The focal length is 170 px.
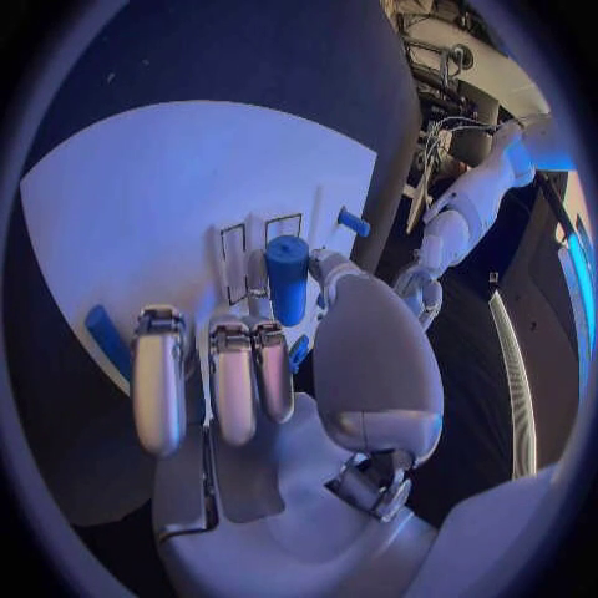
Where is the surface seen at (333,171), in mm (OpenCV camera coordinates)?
(45, -121, 176)

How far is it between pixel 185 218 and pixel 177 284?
3.8 centimetres

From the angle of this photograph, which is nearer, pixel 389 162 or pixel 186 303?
pixel 186 303

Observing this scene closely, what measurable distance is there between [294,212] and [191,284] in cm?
11.0

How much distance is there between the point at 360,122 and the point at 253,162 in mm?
174

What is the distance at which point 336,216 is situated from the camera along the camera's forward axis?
0.726 ft

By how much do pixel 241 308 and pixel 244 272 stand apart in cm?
3.8

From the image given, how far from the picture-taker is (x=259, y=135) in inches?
3.88

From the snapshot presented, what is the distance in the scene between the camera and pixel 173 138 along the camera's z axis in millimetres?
62

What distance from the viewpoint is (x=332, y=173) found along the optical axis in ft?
0.579

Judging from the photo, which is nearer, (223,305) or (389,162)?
(223,305)

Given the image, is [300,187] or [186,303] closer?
[186,303]

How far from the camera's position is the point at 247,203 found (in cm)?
11.9

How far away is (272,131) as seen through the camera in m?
0.104

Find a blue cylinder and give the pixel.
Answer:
(288, 280)

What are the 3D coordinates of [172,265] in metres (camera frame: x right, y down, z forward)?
(-0.083, -0.017, 0.094)

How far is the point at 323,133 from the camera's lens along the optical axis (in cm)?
13.9

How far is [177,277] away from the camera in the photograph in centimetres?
10.0
